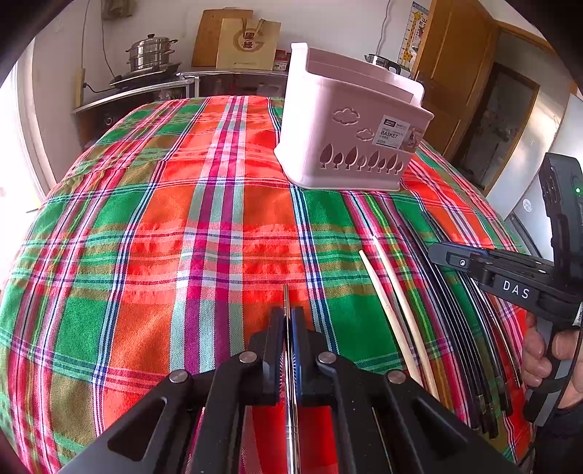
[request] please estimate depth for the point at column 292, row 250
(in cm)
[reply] ~16.1 cm
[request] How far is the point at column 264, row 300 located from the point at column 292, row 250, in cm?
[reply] ~4.5 cm
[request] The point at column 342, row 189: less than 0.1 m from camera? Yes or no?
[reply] no
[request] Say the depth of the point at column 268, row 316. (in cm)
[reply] ~12.7 cm
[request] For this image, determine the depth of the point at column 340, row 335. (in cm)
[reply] ~12.5 cm
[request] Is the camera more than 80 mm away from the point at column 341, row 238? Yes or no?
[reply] yes
